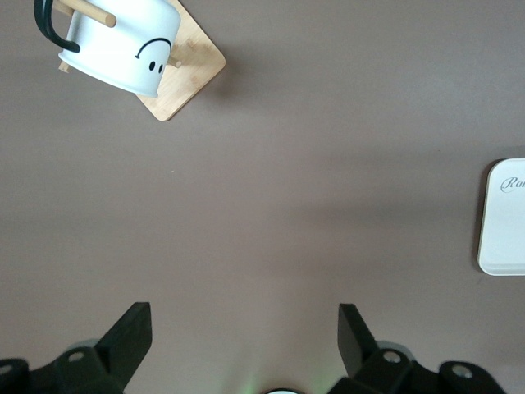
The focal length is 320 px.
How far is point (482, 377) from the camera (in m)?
0.093
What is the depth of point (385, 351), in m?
0.112
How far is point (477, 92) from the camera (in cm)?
53.7
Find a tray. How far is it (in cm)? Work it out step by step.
Location: (504, 217)
Opposite edges: (501, 160), (501, 275)
Span in the image = 275 - 160 = 115 px
Real span: about 21.8 cm
Distance = focal length * real span / span in the image = 320 * 21.8 / 115 = 60.7 cm
